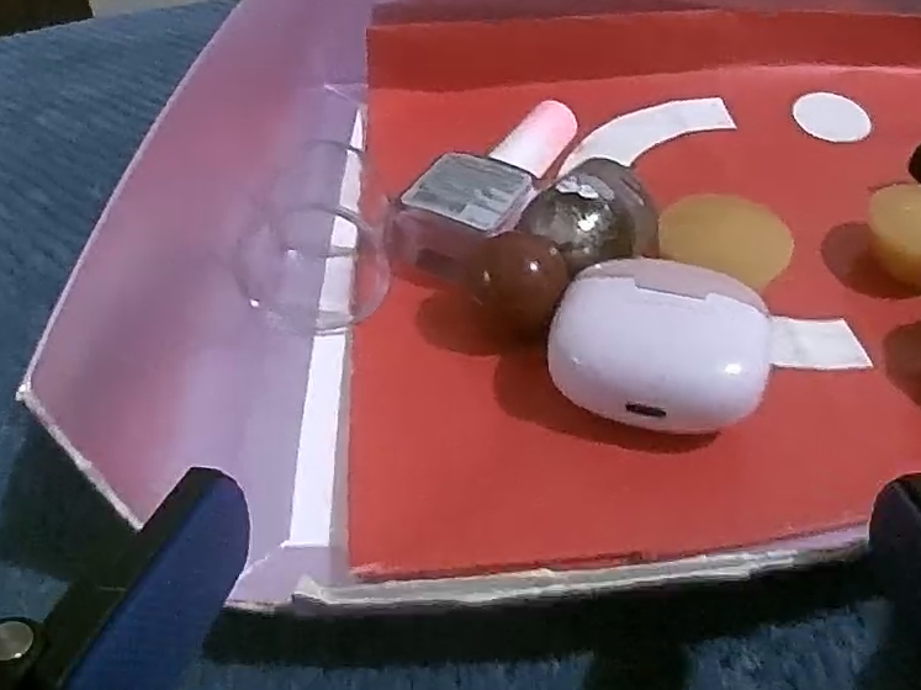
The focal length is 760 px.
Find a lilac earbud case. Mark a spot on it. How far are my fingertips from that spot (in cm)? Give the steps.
Where the fingertips would meet: at (552, 461), depth ~ 13.1 cm
Lilac earbud case: at (661, 351), depth ~ 16.2 cm
Ahead = object depth - fingertip depth = 16.2 - 13.1 = 3.1 cm
Right of the fingertips ~ 2.3 cm
Down from the fingertips ~ -1.6 cm
Distance = sqrt(ahead**2 + right**2 + down**2) = sqrt(3.1**2 + 2.3**2 + (-1.6)**2) = 4.2 cm
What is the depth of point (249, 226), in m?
0.194
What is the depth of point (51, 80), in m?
0.306
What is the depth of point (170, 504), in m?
0.090
